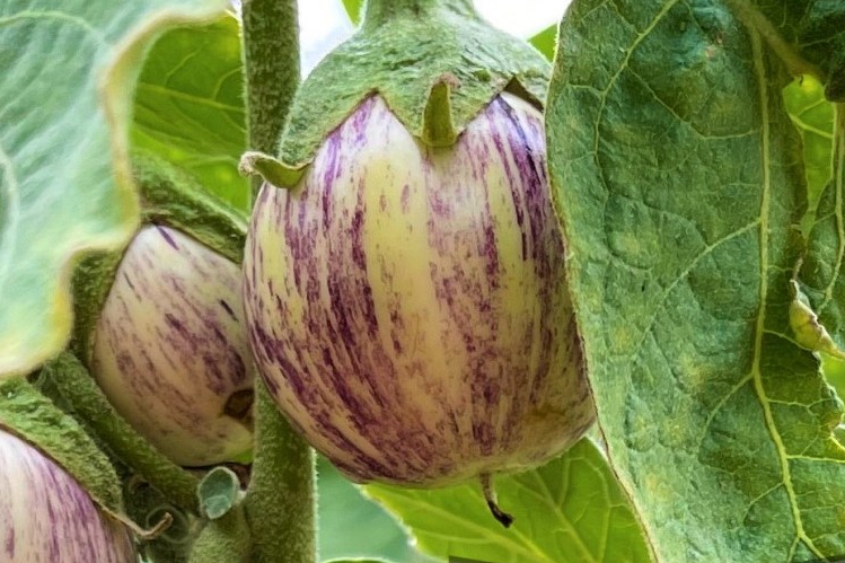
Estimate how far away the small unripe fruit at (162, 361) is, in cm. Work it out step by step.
Edges: (174, 228), (175, 463)
Actual size ≈ 4.6 cm
Size in pixels = sqrt((175 - 174)^2 + (463 - 228)^2) = 235 px
Focal length ≈ 1730 px
Depth = focal length * actual size / size in pixels = 1730 * 4.6 / 235 = 33.9 cm
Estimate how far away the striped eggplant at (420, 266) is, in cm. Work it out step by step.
Edges: (378, 96), (378, 484)
Actual size ≈ 6.3 cm
Size in pixels = 484 - 96 = 388 px
Depth = focal length * actual size / size in pixels = 1730 * 6.3 / 388 = 28.1 cm
